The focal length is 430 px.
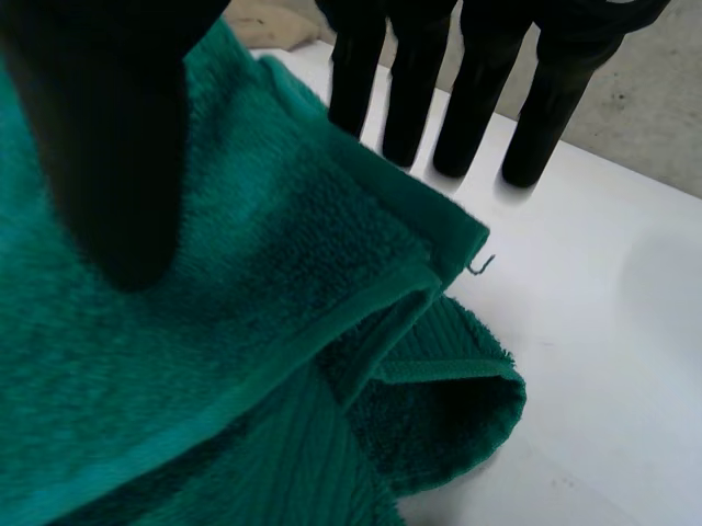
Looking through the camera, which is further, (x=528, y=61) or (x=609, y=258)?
(x=528, y=61)

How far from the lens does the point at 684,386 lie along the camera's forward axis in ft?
0.753

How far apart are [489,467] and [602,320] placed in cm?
14.6

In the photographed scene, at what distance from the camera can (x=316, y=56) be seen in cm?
66.3

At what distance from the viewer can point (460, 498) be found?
0.499 feet

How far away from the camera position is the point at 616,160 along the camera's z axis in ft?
1.925

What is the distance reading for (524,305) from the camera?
0.837 feet

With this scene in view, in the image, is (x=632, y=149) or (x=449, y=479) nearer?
(x=449, y=479)

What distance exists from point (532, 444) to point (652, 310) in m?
0.170

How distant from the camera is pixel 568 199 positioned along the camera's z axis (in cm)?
41.3

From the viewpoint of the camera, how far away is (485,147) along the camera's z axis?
483 millimetres

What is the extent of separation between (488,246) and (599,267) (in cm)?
8.9

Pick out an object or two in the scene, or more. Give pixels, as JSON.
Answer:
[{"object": "loose thread", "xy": [478, 269]}]

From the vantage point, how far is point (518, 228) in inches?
13.18

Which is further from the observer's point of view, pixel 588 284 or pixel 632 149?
pixel 632 149

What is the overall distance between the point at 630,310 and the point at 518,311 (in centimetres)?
9.0

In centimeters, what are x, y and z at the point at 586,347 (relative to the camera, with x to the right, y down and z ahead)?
(13.2, 4.9, 23.6)

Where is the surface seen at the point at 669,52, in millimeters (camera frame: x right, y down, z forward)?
(388, -250, 516)
